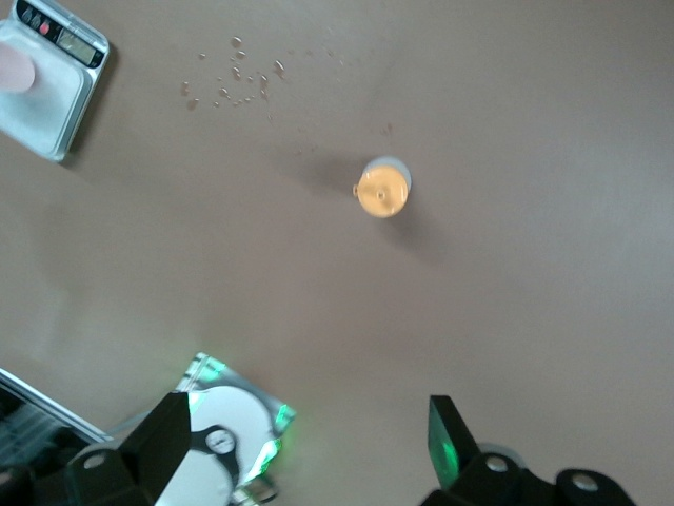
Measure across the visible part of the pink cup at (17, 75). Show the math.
Physical size: about 5.4 cm
Edge pixels: (17, 50), (17, 92)
Apparent size = 92 - 50 = 42 px
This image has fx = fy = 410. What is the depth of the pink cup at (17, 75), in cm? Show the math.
Distance from the camera = focal length * physical size / apparent size = 410 * 5.4 / 42 = 52.7 cm
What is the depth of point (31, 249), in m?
0.680
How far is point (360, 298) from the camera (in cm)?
62.9
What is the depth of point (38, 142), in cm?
59.6
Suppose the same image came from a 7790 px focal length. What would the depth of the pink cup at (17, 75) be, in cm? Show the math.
Distance from the camera = focal length * physical size / apparent size = 7790 * 5.4 / 42 = 1001.6 cm
